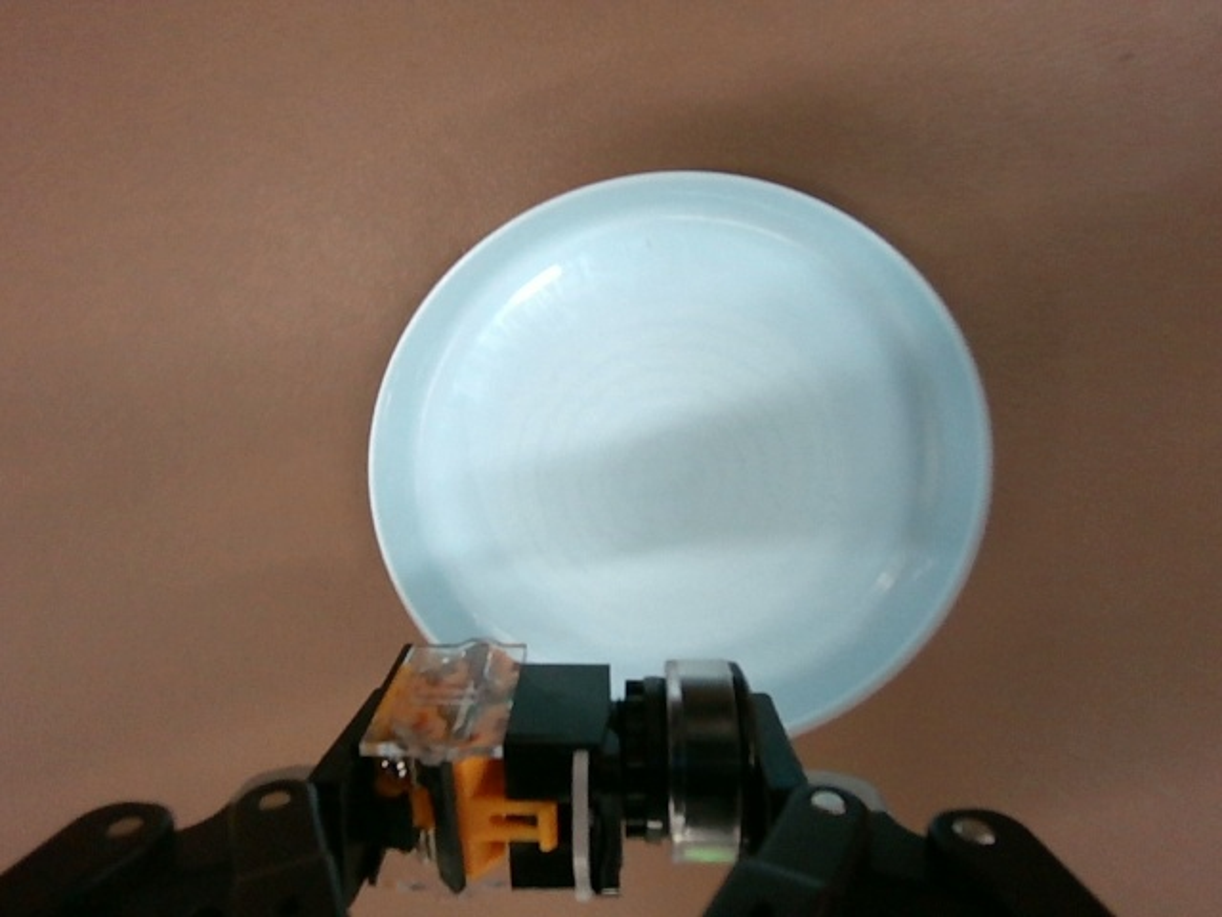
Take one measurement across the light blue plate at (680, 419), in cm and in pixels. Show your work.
True size ≈ 18.1 cm
Opposite edges: (391, 359), (986, 508)
Size in pixels = √((986 - 391)² + (508 - 359)²) = 613 px
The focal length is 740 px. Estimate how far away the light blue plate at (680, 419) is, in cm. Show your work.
Depth = focal length · true size / size in pixels = 740 · 18.1 / 613 = 21.8 cm
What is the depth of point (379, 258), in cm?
22.1
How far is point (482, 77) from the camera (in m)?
0.204
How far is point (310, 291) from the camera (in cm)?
22.4
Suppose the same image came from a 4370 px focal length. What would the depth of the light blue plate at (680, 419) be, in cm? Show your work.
Depth = focal length · true size / size in pixels = 4370 · 18.1 / 613 = 129.0 cm
